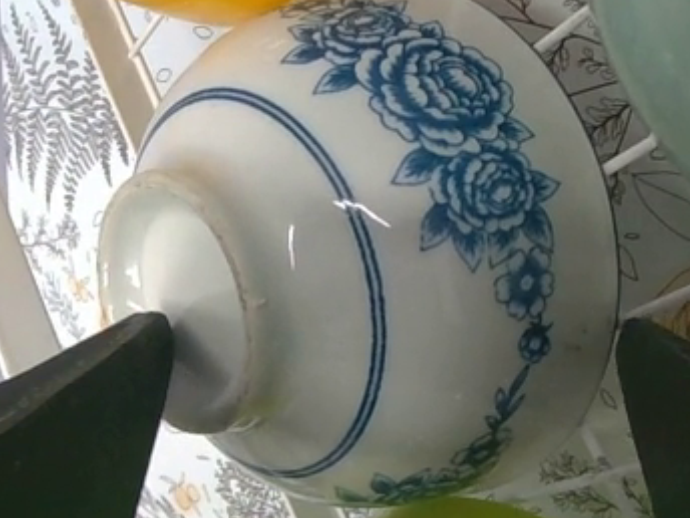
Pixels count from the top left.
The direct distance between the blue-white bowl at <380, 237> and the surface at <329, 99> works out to 2.5 centimeters.
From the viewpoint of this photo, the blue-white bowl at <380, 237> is 12.4 centimeters away.
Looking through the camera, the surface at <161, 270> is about 14.3 centimeters away.
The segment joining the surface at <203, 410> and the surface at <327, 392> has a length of 2.5 centimeters.
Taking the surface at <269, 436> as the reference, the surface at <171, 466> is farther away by 22.6 centimeters.
